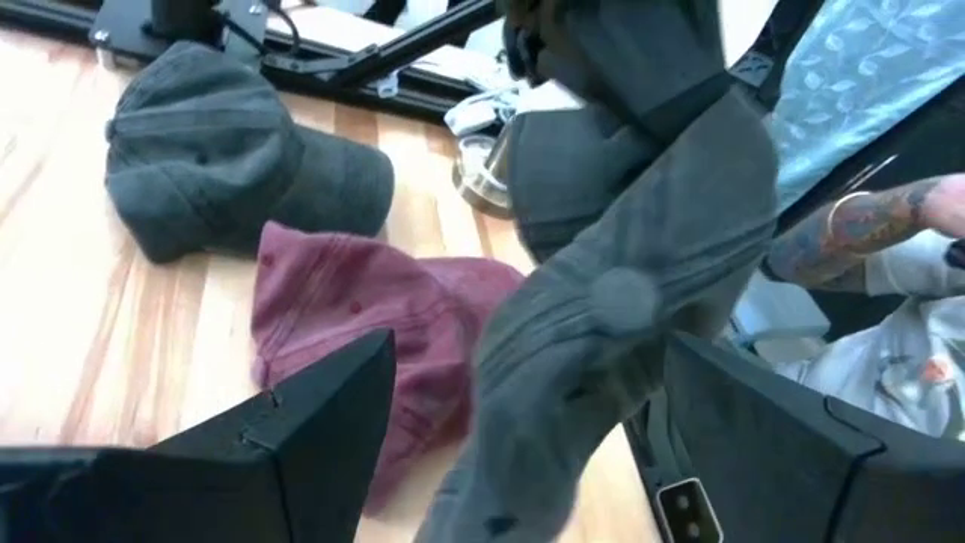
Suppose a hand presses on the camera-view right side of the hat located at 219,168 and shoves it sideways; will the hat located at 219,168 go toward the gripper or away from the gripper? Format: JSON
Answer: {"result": "away from the gripper"}
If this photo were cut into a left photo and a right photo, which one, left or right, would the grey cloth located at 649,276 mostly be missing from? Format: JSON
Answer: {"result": "left"}
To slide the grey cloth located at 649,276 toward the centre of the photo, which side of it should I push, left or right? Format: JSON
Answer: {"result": "right"}
